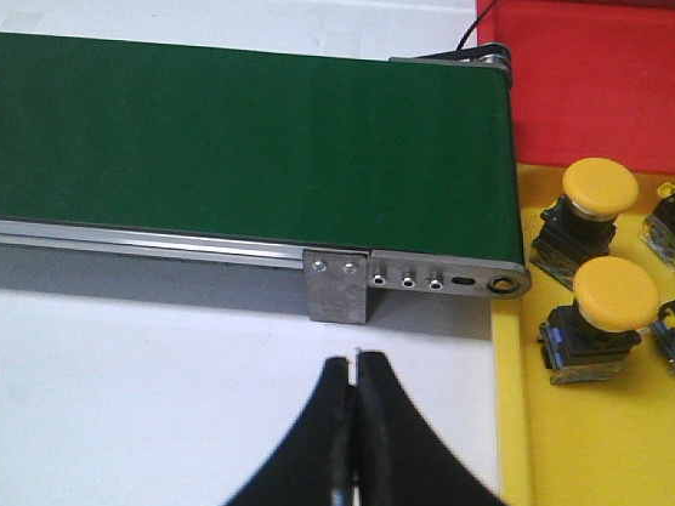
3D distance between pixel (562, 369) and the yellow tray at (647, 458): 2.4 inches.
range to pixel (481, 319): 13.9 inches.
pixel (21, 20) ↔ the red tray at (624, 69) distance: 20.4 inches.
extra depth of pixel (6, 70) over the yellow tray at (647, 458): 2.8 inches.
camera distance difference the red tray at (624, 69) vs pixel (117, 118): 5.2 inches.
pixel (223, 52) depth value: 15.1 inches.
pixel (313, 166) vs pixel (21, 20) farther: Pixel (21, 20).
